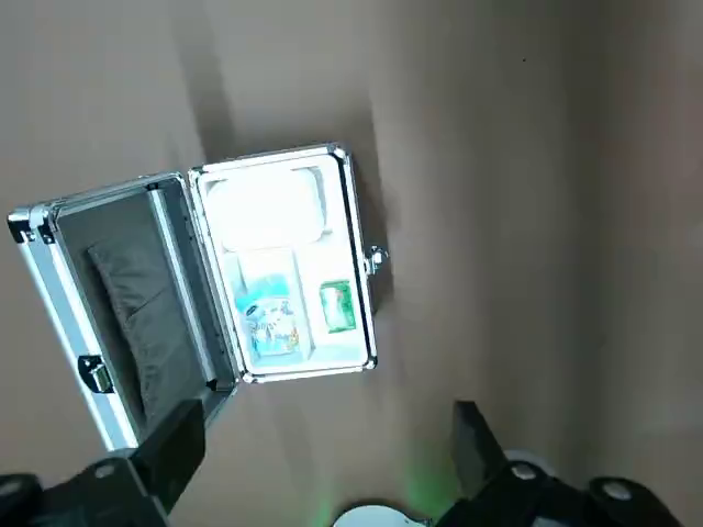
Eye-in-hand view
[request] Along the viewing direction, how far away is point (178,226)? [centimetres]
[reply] 44.0 centimetres
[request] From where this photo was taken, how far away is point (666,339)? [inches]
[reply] 24.1 inches
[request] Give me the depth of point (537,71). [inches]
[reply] 19.7 inches
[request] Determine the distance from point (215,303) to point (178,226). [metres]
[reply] 0.096 metres
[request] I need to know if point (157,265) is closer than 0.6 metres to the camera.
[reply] Yes
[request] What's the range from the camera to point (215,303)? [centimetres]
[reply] 48.1 centimetres
